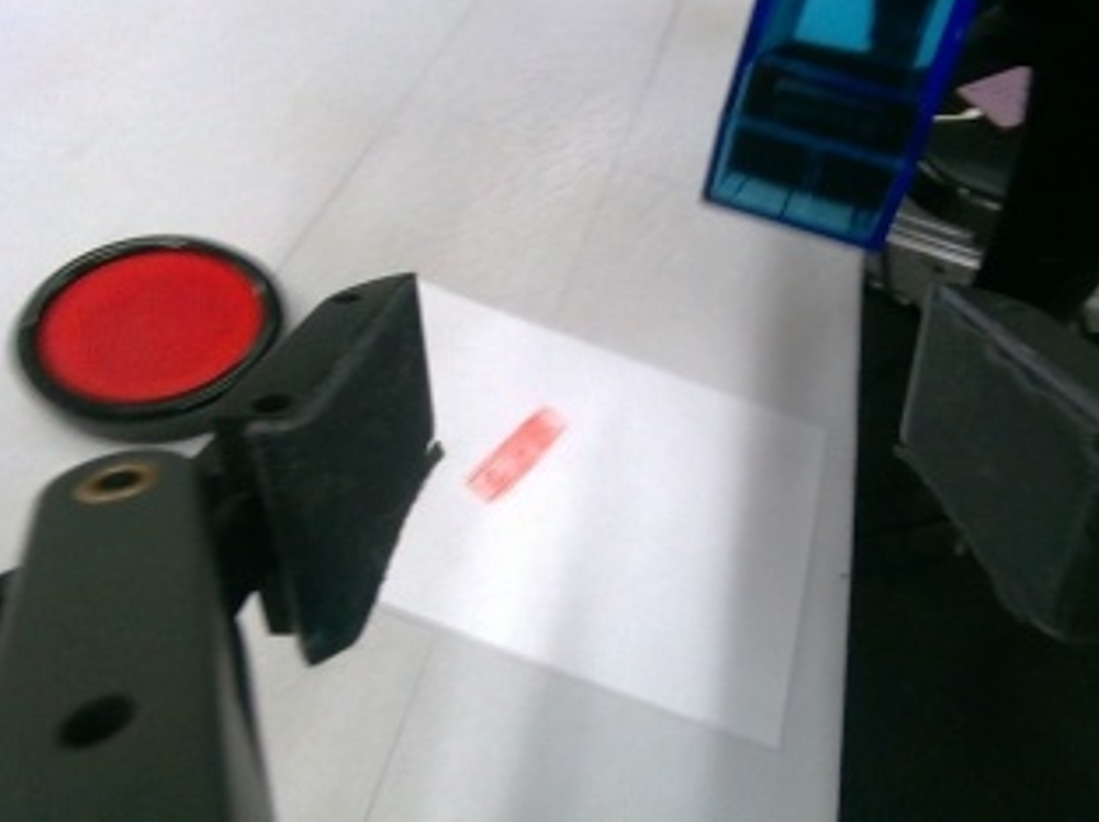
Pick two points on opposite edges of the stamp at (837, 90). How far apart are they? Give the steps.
True size ≈ 2.9 cm
Edge pixels: (741, 61), (928, 118)
Size in the image = √((928 − 741)² + (118 − 61)²) = 195 px
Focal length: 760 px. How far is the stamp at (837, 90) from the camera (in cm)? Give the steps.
Distance from the camera = focal length × true size / size in the image = 760 × 2.9 / 195 = 11.3 cm
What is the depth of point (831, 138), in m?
0.12
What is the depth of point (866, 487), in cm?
26.6
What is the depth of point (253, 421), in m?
0.08
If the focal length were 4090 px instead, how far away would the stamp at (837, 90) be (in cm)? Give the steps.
Distance from the camera = focal length × true size / size in the image = 4090 × 2.9 / 195 = 60.8 cm
